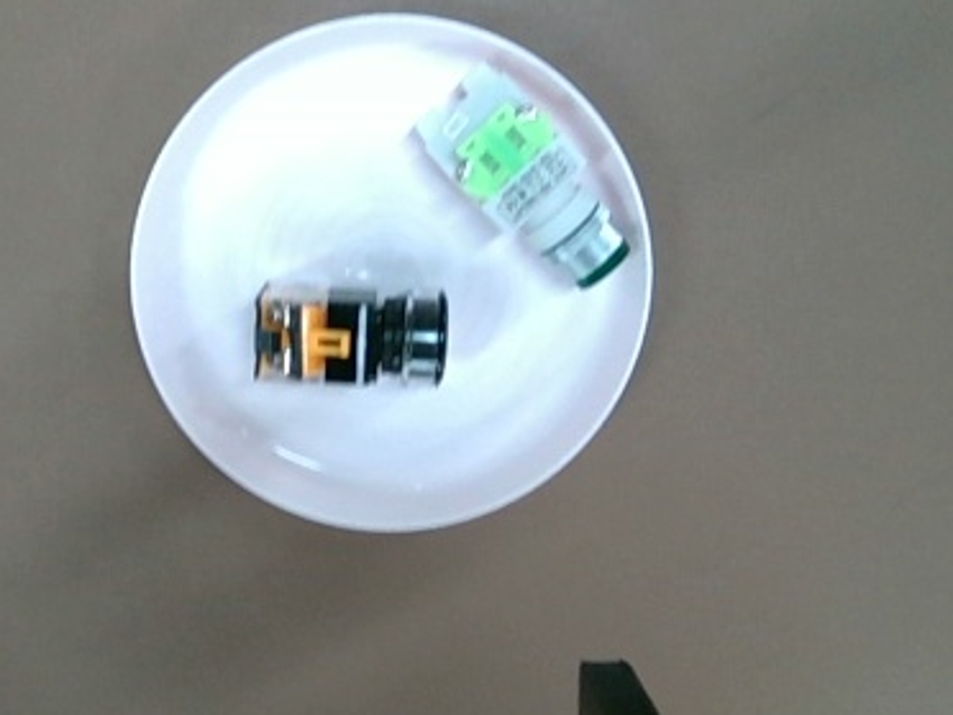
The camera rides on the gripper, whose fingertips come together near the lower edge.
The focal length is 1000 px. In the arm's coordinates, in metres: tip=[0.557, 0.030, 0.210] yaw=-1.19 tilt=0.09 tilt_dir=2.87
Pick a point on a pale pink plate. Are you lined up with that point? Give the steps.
Pale pink plate: pixel (295, 165)
Where the gripper would land: (344, 396)
Offset right in the picture ≈ -0.018 m
Offset up in the picture ≈ 0.077 m
Picture right, in the arm's axes = (cos(yaw), sin(yaw)) = (cos(-1.19), sin(-1.19)) = (0.372, -0.928)
Picture up, in the arm's axes = (-sin(yaw), cos(yaw)) = (0.928, 0.372)
Move = offset right × picture right + offset up × picture up = -0.018 × (0.372, -0.928) + 0.077 × (0.928, 0.372) = (0.065, 0.045) m
Target = tip + move = (0.557, 0.030) + (0.065, 0.045) = (0.622, 0.075) m
Length of the move = √(0.065² + 0.045²) = 0.079 m
Lined up (within 0.02 m)? 0.079 ≥ 0.02, so no
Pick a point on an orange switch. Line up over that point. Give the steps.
Orange switch: pixel (339, 342)
Where the gripper would land: (344, 396)
Offset right in the picture ≈ -0.001 m
Offset up in the picture ≈ 0.020 m
Picture right, in the arm's axes = (cos(yaw), sin(yaw)) = (cos(-1.19), sin(-1.19)) = (0.372, -0.928)
Picture up, in the arm's axes = (-sin(yaw), cos(yaw)) = (0.928, 0.372)
Move = offset right × picture right + offset up × picture up = -0.001 × (0.372, -0.928) + 0.020 × (0.928, 0.372) = (0.018, 0.008) m
Target = tip + move = (0.557, 0.030) + (0.018, 0.008) = (0.575, 0.038) m
Length of the move = √(0.018² + 0.008²) = 0.01970 m
Lined up already (within 0.02 m)? 0.01970 < 0.02, so yes
